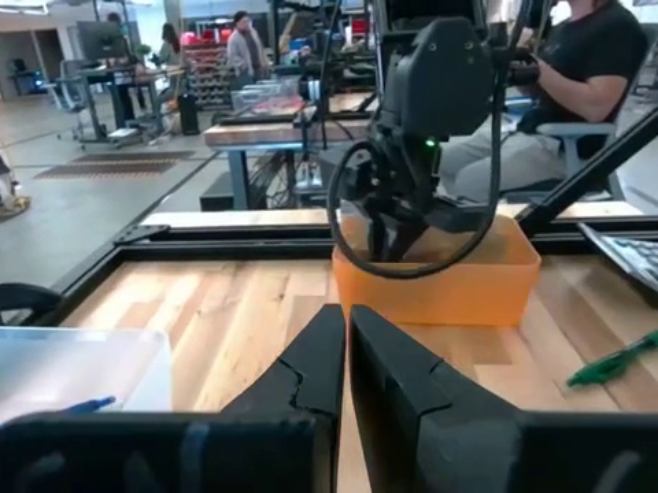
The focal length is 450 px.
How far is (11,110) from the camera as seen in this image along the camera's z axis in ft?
16.32

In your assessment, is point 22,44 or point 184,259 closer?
point 184,259

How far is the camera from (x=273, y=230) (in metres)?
0.62

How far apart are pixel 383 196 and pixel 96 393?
29.3 cm

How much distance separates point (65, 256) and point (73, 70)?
309.6 cm

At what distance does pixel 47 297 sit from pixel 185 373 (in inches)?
7.56

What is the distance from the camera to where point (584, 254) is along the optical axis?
551 mm

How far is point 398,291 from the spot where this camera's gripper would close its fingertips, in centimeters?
31.3

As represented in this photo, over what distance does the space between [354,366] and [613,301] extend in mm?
462

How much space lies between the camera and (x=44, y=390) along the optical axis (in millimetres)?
356

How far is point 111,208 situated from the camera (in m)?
3.39

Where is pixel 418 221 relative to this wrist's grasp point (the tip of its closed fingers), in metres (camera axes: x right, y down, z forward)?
(0.074, -0.042, 0.288)

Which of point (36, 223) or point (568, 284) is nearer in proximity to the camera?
point (568, 284)

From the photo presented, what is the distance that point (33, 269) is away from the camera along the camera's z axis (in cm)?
249.5

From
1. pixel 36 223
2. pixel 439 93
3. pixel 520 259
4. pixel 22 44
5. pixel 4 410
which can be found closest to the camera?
pixel 439 93

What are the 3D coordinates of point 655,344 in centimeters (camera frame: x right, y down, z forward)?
(27.7, 8.3, 38.4)

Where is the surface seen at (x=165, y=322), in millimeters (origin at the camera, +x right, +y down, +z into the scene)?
(-172, 80, 456)

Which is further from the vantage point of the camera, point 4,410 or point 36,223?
point 36,223

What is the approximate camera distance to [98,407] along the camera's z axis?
1.116 feet

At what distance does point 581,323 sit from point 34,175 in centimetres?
517.9

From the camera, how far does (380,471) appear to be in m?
0.08

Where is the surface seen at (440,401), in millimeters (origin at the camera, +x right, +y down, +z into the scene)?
(15, 21, 61)

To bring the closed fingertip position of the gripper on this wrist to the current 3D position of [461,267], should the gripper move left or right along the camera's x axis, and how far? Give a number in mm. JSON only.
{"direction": "right", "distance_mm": 111}

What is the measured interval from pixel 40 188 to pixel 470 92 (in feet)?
15.33

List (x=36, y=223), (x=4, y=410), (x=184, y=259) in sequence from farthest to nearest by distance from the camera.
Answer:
(x=36, y=223) > (x=184, y=259) > (x=4, y=410)

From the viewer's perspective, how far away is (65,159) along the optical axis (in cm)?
497.6

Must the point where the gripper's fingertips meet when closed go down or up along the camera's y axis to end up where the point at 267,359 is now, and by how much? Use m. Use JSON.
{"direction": "down", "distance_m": 0.081}
